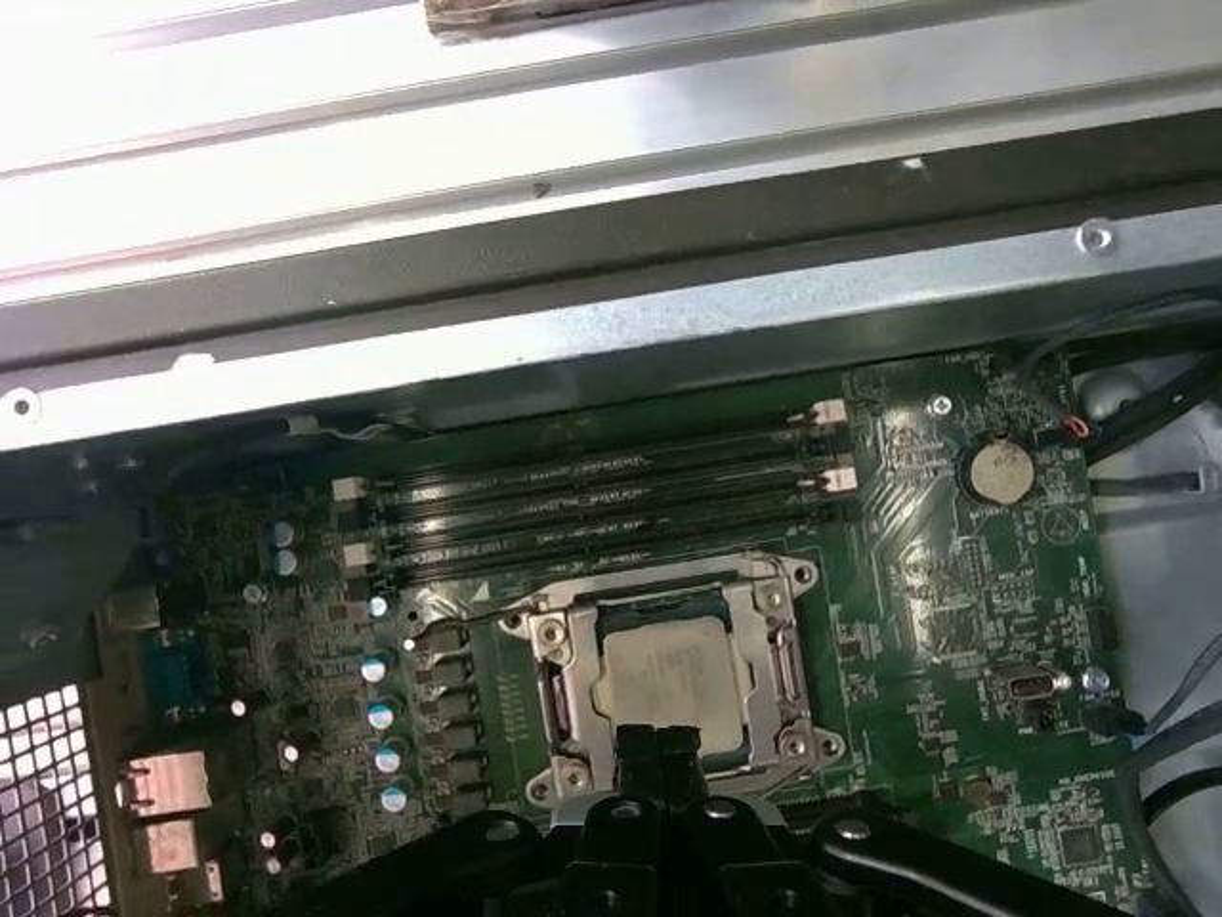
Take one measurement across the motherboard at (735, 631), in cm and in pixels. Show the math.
Physical span: about 30.7 cm
Edge pixels: (135, 637), (1114, 628)
Span in the image = sqrt((1114 - 135)^2 + (637 - 628)^2) = 979 px
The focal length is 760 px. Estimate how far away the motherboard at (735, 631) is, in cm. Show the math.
Depth = focal length * physical span / span in the image = 760 * 30.7 / 979 = 23.8 cm
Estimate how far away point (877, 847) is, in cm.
10.3
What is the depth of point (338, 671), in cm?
24.4
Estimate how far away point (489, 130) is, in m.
0.271
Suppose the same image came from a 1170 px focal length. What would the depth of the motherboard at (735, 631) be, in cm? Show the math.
Depth = focal length * physical span / span in the image = 1170 * 30.7 / 979 = 36.7 cm
